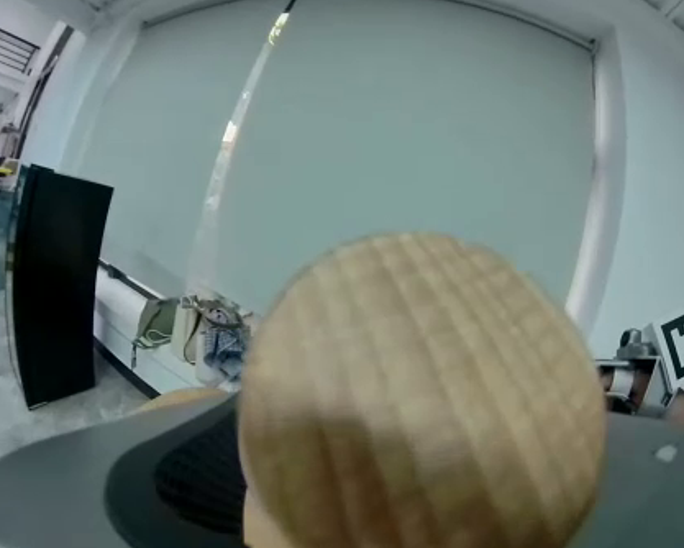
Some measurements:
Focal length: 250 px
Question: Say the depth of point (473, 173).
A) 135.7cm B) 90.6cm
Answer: B

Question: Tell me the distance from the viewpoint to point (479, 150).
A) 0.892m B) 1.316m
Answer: A

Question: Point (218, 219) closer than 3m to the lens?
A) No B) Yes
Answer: B

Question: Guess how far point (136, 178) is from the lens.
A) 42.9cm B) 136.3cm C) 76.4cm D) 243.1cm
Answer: B

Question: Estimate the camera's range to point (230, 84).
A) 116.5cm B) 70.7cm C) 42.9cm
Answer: A

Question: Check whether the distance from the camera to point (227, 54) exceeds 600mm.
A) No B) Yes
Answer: B

